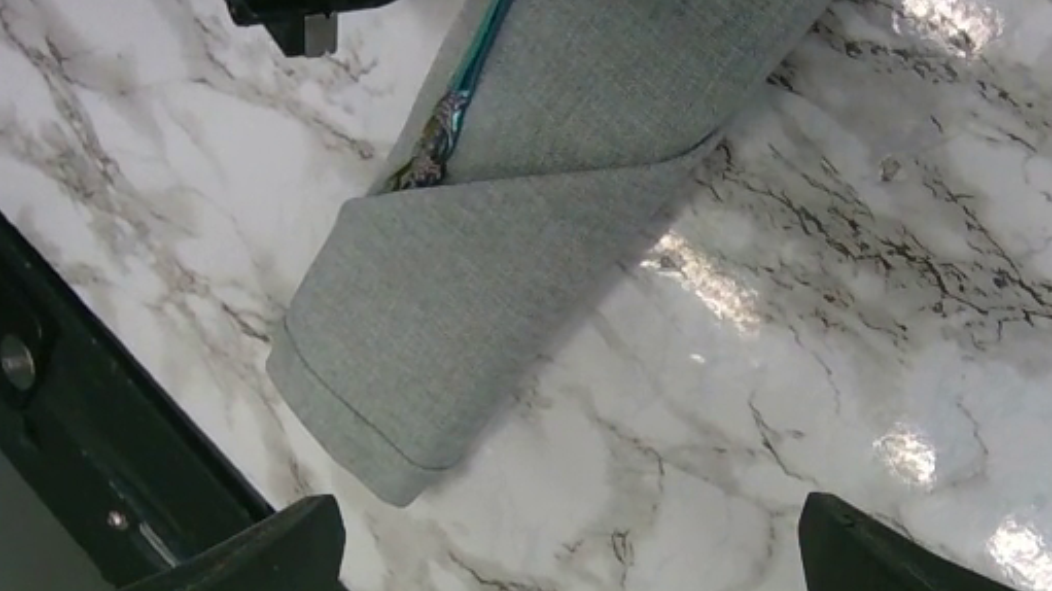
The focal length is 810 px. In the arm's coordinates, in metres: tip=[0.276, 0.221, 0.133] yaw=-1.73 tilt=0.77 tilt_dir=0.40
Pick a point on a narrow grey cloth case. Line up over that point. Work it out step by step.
Narrow grey cloth case: pixel (647, 21)
Where the gripper would land: (755, 390)
Offset right in the image ≈ -0.022 m
Offset up in the image ≈ 0.102 m
Image right, in the arm's axes = (cos(yaw), sin(yaw)) = (cos(-1.73), sin(-1.73)) = (-0.159, -0.987)
Image up, in the arm's axes = (-sin(yaw), cos(yaw)) = (0.987, -0.159)
Move = offset right · image right + offset up · image up = -0.022 · (-0.159, -0.987) + 0.102 · (0.987, -0.159) = (0.104, 0.005) m
Goal = tip + move = (0.276, 0.221) + (0.104, 0.005) = (0.380, 0.226) m
Distance to move = √(0.104² + 0.005²) = 0.104 m
Already lined up (within 0.02 m)? 0.104 ≥ 0.02, so no
